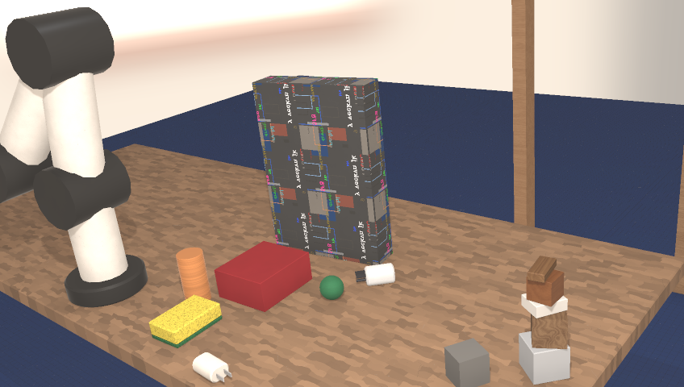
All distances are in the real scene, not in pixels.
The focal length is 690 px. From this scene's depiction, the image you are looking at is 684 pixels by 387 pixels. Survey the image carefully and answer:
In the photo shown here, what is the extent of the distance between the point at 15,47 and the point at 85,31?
0.104 m

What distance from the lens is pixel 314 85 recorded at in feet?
3.739

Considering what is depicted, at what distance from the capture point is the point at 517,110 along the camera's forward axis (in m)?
2.819

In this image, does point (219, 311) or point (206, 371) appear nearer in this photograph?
point (206, 371)

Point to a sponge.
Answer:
[185,321]

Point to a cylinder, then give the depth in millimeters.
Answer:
(193,272), 1127 millimeters

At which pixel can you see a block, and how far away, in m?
(467, 364), 0.861 m

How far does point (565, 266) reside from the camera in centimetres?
114.3

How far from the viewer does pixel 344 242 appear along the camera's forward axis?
4.038ft

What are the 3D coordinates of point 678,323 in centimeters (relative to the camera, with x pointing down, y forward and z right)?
(46.4, 244.6, 120.1)

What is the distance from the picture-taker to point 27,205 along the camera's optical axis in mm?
1700

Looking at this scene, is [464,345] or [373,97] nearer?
[464,345]

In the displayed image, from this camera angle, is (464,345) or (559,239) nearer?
(464,345)

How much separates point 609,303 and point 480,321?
0.196 m

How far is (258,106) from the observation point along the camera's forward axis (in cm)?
121.9

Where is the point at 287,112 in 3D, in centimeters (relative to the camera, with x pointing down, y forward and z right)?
(-14.1, 119.0, -9.4)

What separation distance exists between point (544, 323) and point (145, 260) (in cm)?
79.7

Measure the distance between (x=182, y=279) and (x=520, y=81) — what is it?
1.993 metres

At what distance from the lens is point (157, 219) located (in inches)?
60.05

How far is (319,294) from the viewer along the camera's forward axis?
1.140m
